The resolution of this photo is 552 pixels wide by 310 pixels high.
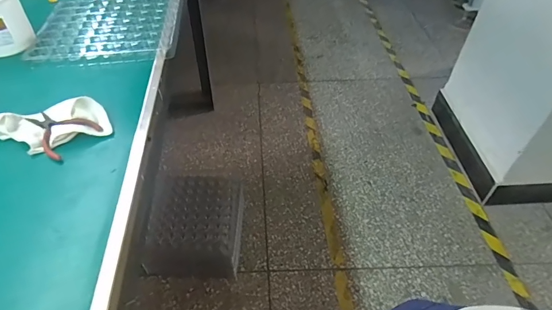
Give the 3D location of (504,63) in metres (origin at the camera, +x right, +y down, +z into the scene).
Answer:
(0.741, -0.300, 1.190)

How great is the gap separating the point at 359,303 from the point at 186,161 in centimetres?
81.8

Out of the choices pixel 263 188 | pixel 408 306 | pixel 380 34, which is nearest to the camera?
pixel 408 306

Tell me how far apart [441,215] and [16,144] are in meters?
1.27

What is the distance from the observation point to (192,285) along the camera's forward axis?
110.8 centimetres

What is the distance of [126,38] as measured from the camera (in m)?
0.72

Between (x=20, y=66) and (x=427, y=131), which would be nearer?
(x=20, y=66)

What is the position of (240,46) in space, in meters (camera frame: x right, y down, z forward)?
(-0.194, -0.580, 1.893)

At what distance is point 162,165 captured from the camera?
141.1cm

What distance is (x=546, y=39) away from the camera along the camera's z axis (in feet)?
3.35

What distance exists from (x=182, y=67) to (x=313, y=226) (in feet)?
2.79

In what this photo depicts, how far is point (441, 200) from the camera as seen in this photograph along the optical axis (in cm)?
134.2

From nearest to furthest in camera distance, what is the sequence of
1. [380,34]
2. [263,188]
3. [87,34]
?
1. [87,34]
2. [263,188]
3. [380,34]

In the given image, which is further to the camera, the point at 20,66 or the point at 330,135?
the point at 330,135

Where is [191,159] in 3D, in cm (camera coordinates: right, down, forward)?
(-34.8, 1.6, 144.6)

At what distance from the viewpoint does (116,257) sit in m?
0.41

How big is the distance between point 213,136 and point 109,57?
2.819ft

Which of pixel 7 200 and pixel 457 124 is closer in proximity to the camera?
pixel 7 200

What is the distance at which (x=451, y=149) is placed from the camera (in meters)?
1.46

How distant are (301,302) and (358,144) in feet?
2.31

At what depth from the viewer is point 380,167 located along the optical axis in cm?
142.3

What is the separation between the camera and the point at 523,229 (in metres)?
1.27

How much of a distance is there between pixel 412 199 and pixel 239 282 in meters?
0.69
